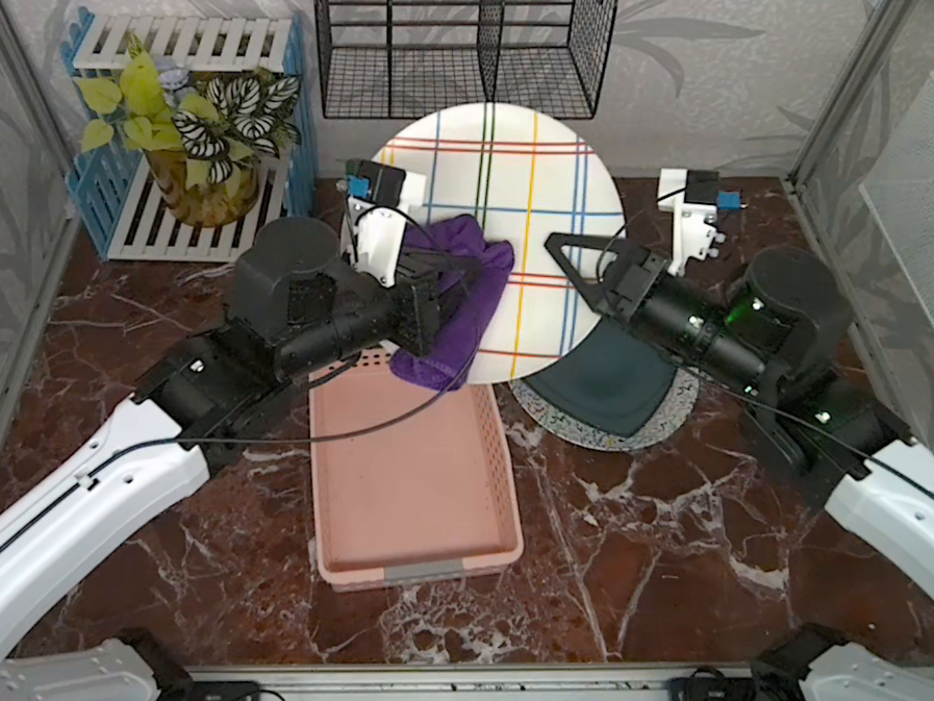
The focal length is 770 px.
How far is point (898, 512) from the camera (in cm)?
48.2
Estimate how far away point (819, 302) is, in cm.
50.5
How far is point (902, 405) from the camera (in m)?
1.028
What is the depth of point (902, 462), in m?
0.502
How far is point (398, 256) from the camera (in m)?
0.585
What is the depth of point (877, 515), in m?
0.491
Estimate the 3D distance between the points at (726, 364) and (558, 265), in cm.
15.3
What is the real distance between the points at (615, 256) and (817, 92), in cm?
73.8
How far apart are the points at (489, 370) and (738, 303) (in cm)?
21.2
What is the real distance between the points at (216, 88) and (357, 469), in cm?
49.2
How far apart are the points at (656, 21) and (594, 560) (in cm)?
70.8
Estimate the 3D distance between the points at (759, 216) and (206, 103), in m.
0.835
